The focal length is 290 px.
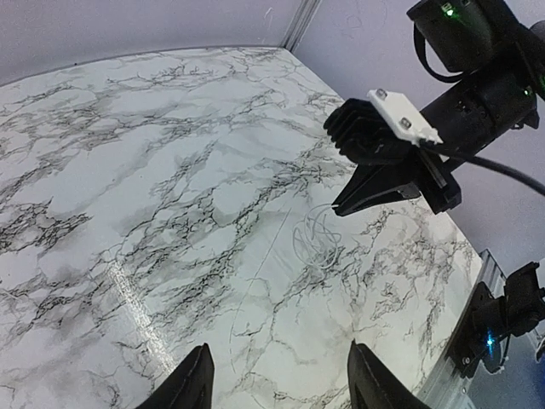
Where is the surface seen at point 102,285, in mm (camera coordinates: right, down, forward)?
(-166, 71, 231)

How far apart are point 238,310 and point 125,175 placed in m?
0.202

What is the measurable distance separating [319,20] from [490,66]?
60.7 centimetres

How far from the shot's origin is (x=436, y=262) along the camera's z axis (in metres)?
0.424

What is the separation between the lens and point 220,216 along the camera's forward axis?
32.6 cm

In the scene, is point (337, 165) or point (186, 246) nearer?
point (186, 246)

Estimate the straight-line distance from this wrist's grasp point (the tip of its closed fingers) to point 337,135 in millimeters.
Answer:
114

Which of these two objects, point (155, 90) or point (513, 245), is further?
point (513, 245)

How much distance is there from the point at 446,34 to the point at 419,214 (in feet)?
1.238

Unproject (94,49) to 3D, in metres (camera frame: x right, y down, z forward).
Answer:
(-0.339, -0.295, 0.399)

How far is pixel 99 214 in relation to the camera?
10.50 inches

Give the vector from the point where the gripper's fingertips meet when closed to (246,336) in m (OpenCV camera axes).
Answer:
(-0.031, 0.069, 0.166)

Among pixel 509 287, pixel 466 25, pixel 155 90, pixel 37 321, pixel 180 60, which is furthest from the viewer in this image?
pixel 180 60

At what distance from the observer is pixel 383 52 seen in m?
0.553

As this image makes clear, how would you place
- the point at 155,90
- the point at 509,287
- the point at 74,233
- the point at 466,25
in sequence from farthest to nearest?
the point at 155,90, the point at 509,287, the point at 74,233, the point at 466,25

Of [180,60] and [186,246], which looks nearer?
[186,246]

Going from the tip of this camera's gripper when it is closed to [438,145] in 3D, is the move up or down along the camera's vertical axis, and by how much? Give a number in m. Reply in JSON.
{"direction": "up", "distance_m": 0.093}

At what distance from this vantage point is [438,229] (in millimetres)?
479

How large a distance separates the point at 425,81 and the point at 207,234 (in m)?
0.532

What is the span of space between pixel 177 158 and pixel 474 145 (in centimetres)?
32.5

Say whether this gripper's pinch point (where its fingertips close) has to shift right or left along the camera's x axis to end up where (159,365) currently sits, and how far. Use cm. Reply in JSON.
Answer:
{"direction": "left", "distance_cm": 10.5}

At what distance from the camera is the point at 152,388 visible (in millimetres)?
199

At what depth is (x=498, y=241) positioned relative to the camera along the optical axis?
50.2 cm

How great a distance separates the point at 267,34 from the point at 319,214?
531 millimetres

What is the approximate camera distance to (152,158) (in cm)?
33.3

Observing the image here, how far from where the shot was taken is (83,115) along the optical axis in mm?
327

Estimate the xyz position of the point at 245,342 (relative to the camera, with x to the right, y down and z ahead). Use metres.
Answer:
(-0.031, 0.127, 0.255)
